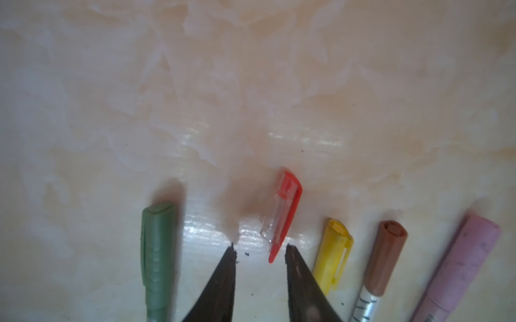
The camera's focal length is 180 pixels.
**Question:** Between the red pen cap at (281, 220) and the capped green pen at (158, 251), which has the smaller pixel column number, counting from the image's left edge: the red pen cap at (281, 220) or the capped green pen at (158, 251)?
A: the capped green pen
B: the red pen cap
**Answer:** A

**Question:** Would a robot that believes the capped green pen at (158, 251) is further left than the red pen cap at (281, 220) in this view be mistaken?
A: yes
B: no
**Answer:** B

